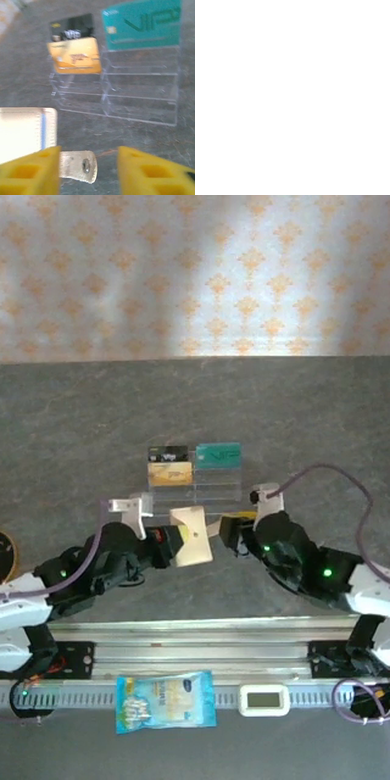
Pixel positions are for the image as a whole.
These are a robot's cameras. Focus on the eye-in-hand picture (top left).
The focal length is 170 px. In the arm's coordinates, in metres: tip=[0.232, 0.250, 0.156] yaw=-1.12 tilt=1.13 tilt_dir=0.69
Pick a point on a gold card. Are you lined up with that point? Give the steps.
Gold card: at (75, 56)
Going straight down, the gripper lands at: (142, 182)
Offset right in the image ≈ -0.056 m
Offset up in the image ≈ 0.171 m
Image right, in the arm's axes = (cos(yaw), sin(yaw)) = (cos(-1.12), sin(-1.12)) = (0.436, -0.900)
Image up, in the arm's axes = (-sin(yaw), cos(yaw)) = (0.900, 0.436)
Move = offset right · image right + offset up · image up = -0.056 · (0.436, -0.900) + 0.171 · (0.900, 0.436) = (0.129, 0.125) m
New position = tip + move = (0.232, 0.250) + (0.129, 0.125) = (0.361, 0.375) m
Distance to move = √(0.129² + 0.125²) = 0.180 m
Lined up (within 0.02 m)? 0.180 ≥ 0.02, so no
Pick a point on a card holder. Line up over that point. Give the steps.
Card holder: at (4, 134)
Going straight down, the gripper lands at: (142, 182)
Offset right in the image ≈ -0.068 m
Offset up in the image ≈ 0.022 m
Image right, in the arm's axes = (cos(yaw), sin(yaw)) = (cos(-1.12), sin(-1.12)) = (0.436, -0.900)
Image up, in the arm's axes = (-sin(yaw), cos(yaw)) = (0.900, 0.436)
Move = offset right · image right + offset up · image up = -0.068 · (0.436, -0.900) + 0.022 · (0.900, 0.436) = (-0.010, 0.071) m
New position = tip + move = (0.232, 0.250) + (-0.010, 0.071) = (0.222, 0.321) m
Distance to move = √((-0.010)² + 0.071²) = 0.072 m
Already lined up (within 0.02 m)? 0.072 ≥ 0.02, so no
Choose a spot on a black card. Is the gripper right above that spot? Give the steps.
Black card: at (71, 28)
Going straight down, the gripper lands at: (142, 182)
Offset right in the image ≈ -0.048 m
Offset up in the image ≈ 0.206 m
Image right, in the arm's axes = (cos(yaw), sin(yaw)) = (cos(-1.12), sin(-1.12)) = (0.436, -0.900)
Image up, in the arm's axes = (-sin(yaw), cos(yaw)) = (0.900, 0.436)
Move = offset right · image right + offset up · image up = -0.048 · (0.436, -0.900) + 0.206 · (0.900, 0.436) = (0.164, 0.133) m
New position = tip + move = (0.232, 0.250) + (0.164, 0.133) = (0.396, 0.383) m
Distance to move = √(0.164² + 0.133²) = 0.211 m
Lined up (within 0.02 m)? 0.211 ≥ 0.02, so no
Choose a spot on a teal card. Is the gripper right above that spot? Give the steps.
Teal card: at (142, 22)
Going straight down, the gripper lands at: (142, 182)
Offset right in the image ≈ 0.051 m
Offset up in the image ≈ 0.160 m
Image right, in the arm's axes = (cos(yaw), sin(yaw)) = (cos(-1.12), sin(-1.12)) = (0.436, -0.900)
Image up, in the arm's axes = (-sin(yaw), cos(yaw)) = (0.900, 0.436)
Move = offset right · image right + offset up · image up = 0.051 · (0.436, -0.900) + 0.160 · (0.900, 0.436) = (0.166, 0.024) m
New position = tip + move = (0.232, 0.250) + (0.166, 0.024) = (0.398, 0.274) m
Distance to move = √(0.166² + 0.024²) = 0.168 m
Lined up (within 0.02 m)? 0.168 ≥ 0.02, so no
